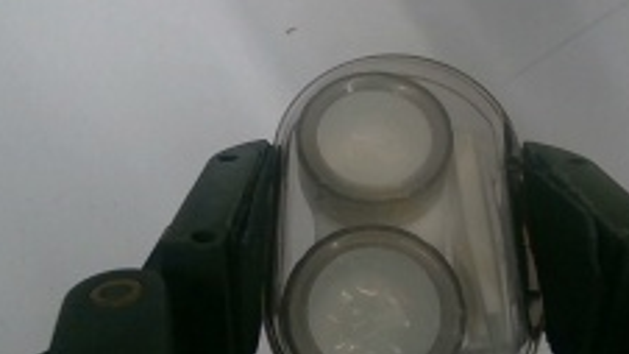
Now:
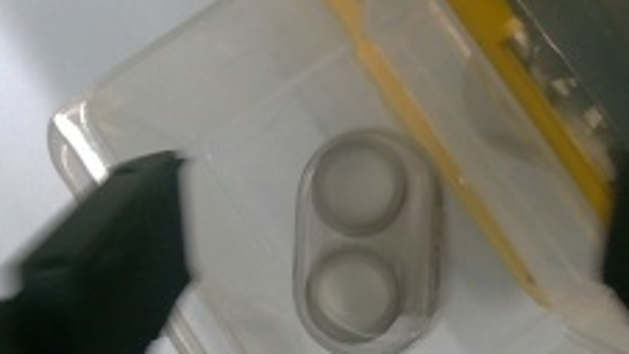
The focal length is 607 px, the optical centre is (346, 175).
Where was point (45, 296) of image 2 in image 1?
on the gripper
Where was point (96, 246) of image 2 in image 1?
on the gripper
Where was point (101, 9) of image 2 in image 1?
out of view
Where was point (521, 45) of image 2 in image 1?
out of view
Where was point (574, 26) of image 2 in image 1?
out of view
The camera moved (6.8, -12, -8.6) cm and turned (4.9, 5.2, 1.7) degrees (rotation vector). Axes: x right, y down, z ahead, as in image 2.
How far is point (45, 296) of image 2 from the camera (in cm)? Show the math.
In image 1: it moves with the camera, so can't triangulate
Depth ≈ 6.4 cm
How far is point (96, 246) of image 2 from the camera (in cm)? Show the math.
In image 1: it moves with the camera, so can't triangulate
Depth ≈ 7.1 cm
